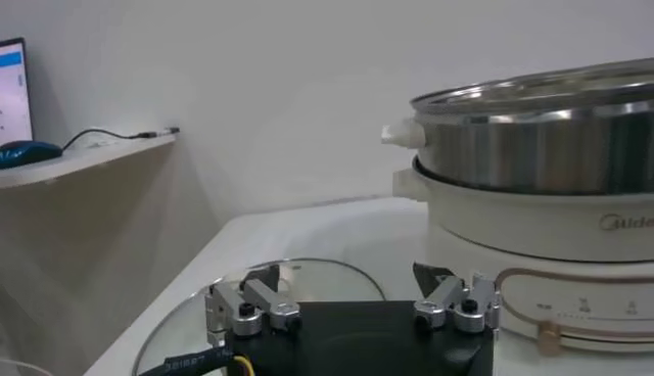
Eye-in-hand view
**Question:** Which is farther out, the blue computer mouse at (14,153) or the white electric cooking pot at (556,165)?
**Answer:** the blue computer mouse

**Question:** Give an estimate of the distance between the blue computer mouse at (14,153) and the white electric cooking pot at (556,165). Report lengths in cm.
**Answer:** 73 cm

